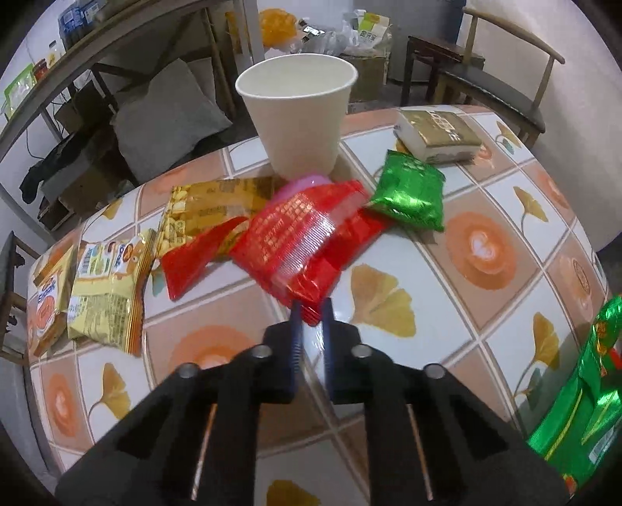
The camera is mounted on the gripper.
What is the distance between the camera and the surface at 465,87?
approx. 50.5 centimeters

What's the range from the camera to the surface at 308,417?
approx. 10.3 centimeters

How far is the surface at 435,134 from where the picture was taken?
approx. 17.1 centimeters

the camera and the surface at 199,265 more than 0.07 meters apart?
yes

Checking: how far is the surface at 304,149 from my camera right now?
approx. 14.0 centimeters

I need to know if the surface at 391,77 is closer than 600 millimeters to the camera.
no

